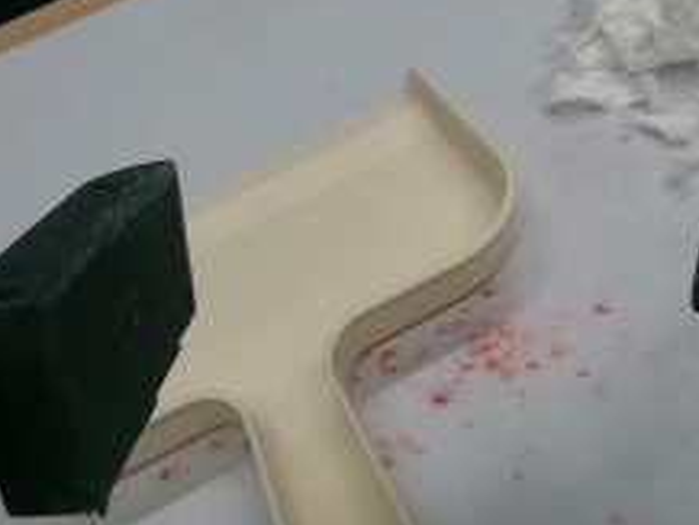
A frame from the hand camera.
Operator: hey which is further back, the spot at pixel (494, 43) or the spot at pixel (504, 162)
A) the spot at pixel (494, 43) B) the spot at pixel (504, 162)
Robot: A)
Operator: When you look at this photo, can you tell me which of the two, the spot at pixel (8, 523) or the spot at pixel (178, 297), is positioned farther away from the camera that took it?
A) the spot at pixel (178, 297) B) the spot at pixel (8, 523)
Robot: B)
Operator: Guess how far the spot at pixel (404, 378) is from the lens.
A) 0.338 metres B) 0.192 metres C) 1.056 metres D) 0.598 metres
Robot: B)
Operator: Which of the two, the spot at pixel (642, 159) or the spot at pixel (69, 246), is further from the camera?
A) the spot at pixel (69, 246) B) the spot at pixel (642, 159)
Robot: B)
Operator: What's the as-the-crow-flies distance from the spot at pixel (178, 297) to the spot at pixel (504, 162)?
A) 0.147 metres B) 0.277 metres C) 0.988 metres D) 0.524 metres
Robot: A)
